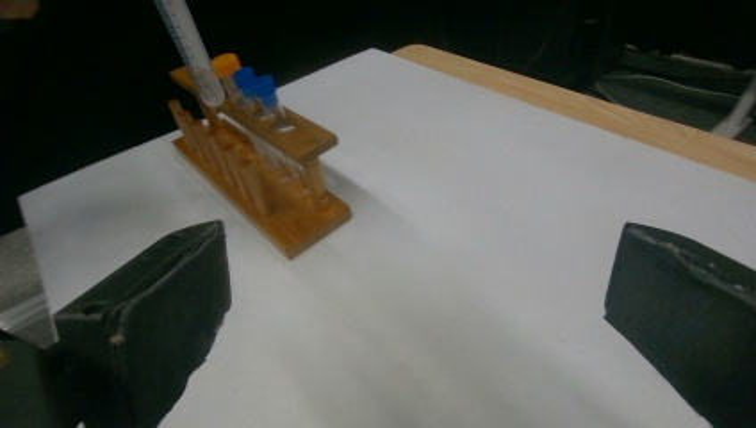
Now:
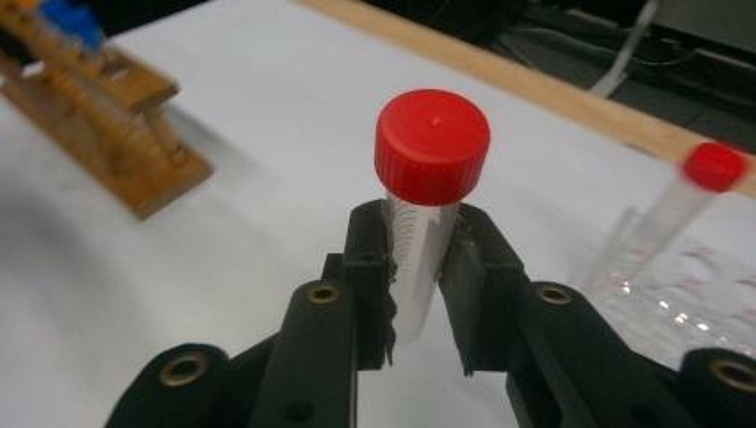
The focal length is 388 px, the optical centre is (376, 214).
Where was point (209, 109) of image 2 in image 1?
[343, 158]
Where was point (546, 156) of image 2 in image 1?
[701, 209]
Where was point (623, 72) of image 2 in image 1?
[746, 117]
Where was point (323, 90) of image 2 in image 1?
[448, 140]
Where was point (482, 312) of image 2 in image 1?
on the gripper
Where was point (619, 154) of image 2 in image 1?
out of view
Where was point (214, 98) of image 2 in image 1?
[346, 148]
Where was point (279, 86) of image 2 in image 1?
[404, 137]
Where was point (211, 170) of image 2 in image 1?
[350, 214]
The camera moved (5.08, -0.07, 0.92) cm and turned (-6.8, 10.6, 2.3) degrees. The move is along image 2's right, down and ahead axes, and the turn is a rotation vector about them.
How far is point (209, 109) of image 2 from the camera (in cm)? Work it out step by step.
Match in image 1: (343, 158)
Lens distortion: small
With the camera's turn undone = (343, 158) rotated by (6.8, -10.6, -2.3) degrees = (263, 110)
Shift in x = 263 - 209 = 54 px
Pixels from centre = 263 - 376 = -113 px
Depth = (focal length * move right - pixels from centre * move ahead) / shift = (388 * 5.08 - (-113) * 0.92) / 54 = (1971.04 - (-103.96)) / 54 = 2075 / 54 = 38.4 cm
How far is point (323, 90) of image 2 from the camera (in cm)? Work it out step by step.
Match in image 1: (448, 140)
Lens distortion: small
With the camera's turn undone = (448, 140) rotated by (6.8, -10.6, -2.3) degrees = (372, 91)
Shift in x = 372 - 323 = 49 px
Pixels from centre = 372 - 376 = -4 px
Depth = (focal length * move right - pixels from centre * move ahead) / shift = (388 * 5.08 - (-4) * 0.92) / 49 = (1971.04 - (-3.68)) / 49 = 1974.72 / 49 = 40.3 cm
